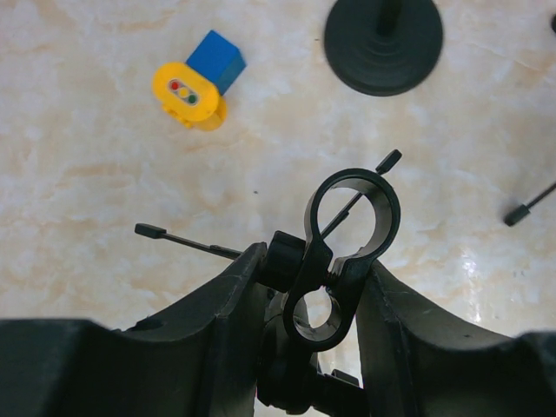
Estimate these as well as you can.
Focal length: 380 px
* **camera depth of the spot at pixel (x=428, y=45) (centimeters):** 32.5
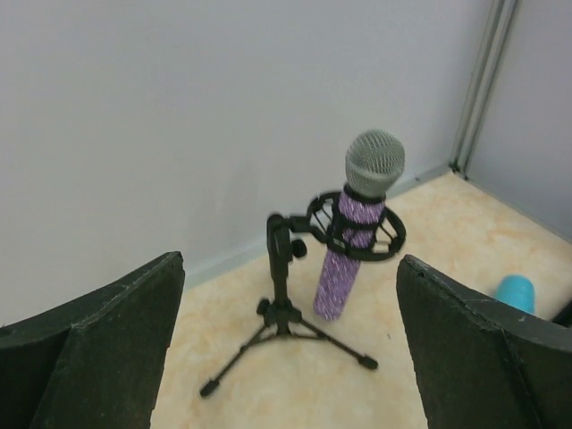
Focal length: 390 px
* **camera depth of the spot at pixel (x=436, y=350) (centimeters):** 10.8
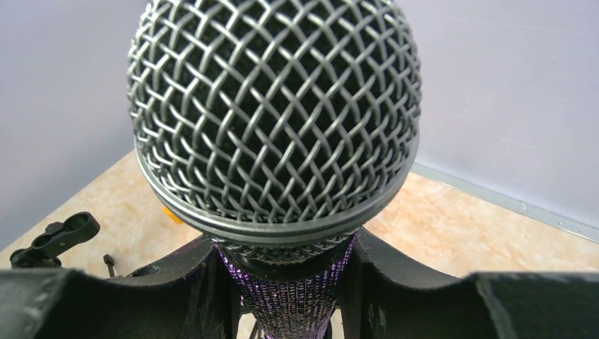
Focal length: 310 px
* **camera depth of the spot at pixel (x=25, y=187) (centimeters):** 60.0
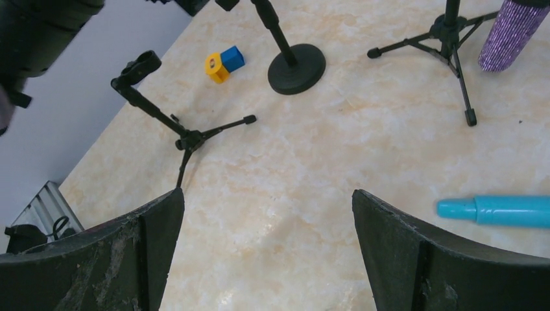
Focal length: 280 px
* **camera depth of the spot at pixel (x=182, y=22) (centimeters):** 81.1
